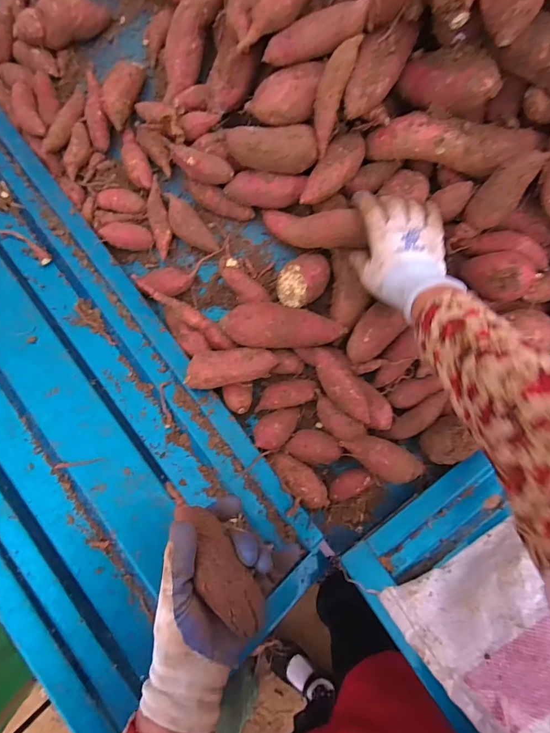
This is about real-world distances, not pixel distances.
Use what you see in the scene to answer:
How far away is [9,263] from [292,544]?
504 mm

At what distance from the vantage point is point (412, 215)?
465 millimetres

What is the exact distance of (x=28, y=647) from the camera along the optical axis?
0.38m

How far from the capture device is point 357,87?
0.46 m

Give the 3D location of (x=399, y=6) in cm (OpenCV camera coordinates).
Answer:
(13.0, -37.7, 42.0)

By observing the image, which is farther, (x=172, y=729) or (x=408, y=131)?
(x=408, y=131)

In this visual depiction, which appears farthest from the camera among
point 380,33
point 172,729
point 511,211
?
point 511,211

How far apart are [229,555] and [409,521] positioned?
0.868 ft

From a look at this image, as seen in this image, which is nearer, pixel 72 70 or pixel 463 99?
pixel 463 99

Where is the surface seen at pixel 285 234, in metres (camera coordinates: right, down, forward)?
(0.013, -0.173, 0.527)

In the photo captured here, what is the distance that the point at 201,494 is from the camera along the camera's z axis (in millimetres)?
498

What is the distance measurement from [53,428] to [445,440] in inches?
18.11

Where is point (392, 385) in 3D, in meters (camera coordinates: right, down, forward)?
(0.153, 0.025, 0.530)

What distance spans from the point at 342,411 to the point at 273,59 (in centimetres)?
42.4

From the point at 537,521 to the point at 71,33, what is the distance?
0.81 metres

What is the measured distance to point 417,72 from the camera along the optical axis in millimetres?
481

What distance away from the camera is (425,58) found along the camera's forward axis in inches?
18.68

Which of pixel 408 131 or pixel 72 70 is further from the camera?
pixel 72 70

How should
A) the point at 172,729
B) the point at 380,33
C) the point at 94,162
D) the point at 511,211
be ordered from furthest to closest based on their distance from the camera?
the point at 94,162, the point at 511,211, the point at 380,33, the point at 172,729

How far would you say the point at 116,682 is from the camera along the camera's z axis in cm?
39.7

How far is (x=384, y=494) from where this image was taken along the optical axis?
0.54m

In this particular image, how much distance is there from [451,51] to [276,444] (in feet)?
1.62

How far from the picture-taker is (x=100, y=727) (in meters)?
0.38
